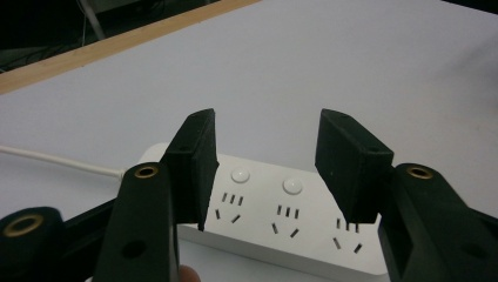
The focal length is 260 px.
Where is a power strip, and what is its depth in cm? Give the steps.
Position in the image: (275, 222)
Edge pixels: (280, 264), (305, 171)
Size in the image = sqrt((305 - 280)^2 + (264 - 171)^2) = 96 px
Real size: about 7.3 cm
Depth = focal length * real size / size in the image = 260 * 7.3 / 96 = 19.8 cm
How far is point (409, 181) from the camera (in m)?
0.07
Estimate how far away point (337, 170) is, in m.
0.09
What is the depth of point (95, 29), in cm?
137.5
